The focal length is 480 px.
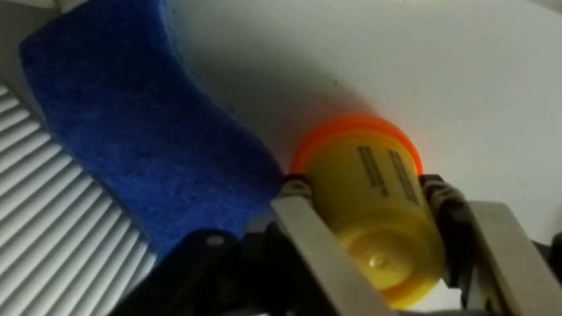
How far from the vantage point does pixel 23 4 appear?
18.3 cm

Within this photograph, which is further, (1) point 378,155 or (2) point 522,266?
(1) point 378,155

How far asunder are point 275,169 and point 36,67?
101 millimetres

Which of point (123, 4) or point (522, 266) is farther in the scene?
point (123, 4)

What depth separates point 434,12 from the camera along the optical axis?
16.9 centimetres

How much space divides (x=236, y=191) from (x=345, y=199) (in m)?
0.06

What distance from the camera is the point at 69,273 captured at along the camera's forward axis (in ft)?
0.59

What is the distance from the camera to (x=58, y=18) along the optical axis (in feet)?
0.59

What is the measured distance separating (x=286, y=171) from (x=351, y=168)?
5.3cm

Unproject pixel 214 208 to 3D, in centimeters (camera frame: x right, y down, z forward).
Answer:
(-2.7, 2.0, 19.6)

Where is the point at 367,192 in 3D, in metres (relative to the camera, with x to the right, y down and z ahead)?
(0.026, 0.010, 0.146)

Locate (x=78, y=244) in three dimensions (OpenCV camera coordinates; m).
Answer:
(-0.080, 0.034, 0.191)

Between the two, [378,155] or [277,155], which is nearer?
[378,155]

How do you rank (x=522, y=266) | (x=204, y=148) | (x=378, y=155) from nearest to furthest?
(x=522, y=266) < (x=378, y=155) < (x=204, y=148)

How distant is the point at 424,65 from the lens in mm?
177

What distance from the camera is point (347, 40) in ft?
0.58

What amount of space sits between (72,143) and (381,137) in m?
0.12

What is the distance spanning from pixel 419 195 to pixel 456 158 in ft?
0.17

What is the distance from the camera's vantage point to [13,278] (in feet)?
0.53

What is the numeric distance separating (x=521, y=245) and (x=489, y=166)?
7.7cm

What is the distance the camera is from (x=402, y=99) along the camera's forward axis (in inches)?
7.26

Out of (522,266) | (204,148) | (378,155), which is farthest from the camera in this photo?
(204,148)

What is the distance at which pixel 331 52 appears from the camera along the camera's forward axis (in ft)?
0.59
